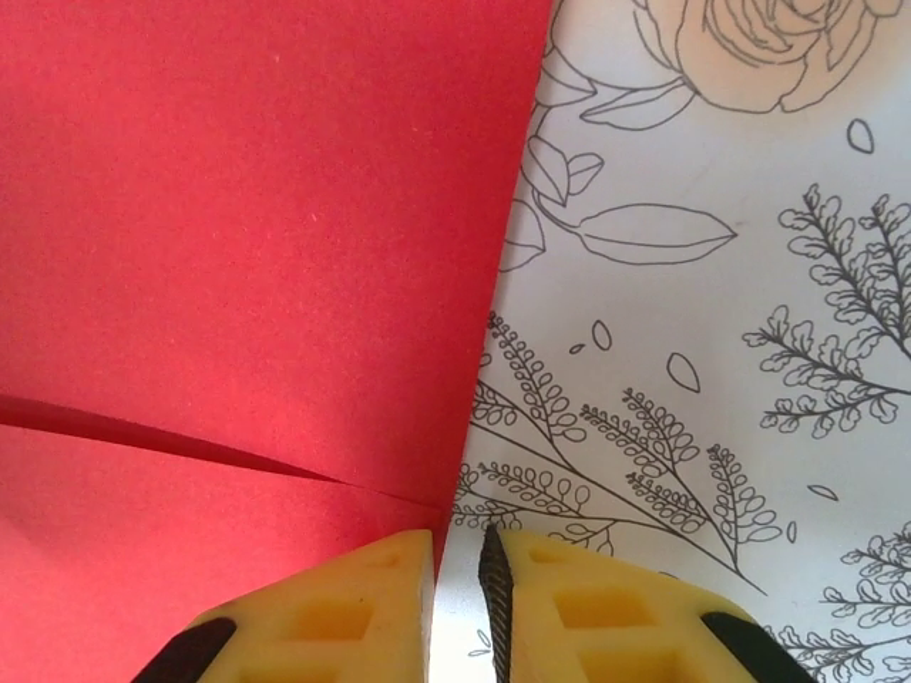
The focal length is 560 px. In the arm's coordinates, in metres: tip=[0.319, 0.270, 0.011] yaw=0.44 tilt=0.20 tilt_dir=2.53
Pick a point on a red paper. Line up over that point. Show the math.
Red paper: at (254, 191)
Where the gripper would land: (466, 552)
Gap right in the image: about -0.028 m
Gap up in the image: about 0.060 m
Image right, in the arm's axes = (cos(yaw), sin(yaw)) = (cos(0.44), sin(0.44)) = (0.905, 0.426)
Image up, in the arm's axes = (-sin(yaw), cos(yaw)) = (-0.426, 0.905)
Move = gap right * image right + gap up * image up = -0.028 * (0.905, 0.426) + 0.060 * (-0.426, 0.905) = (-0.051, 0.042) m
Goal = tip + move = (0.319, 0.270) + (-0.051, 0.042) = (0.268, 0.312) m
Length of the move = sqrt((-0.051)^2 + 0.042^2) = 0.066 m
Lined up to begin with (within 0.02 m)? 0.066 >= 0.02, so no
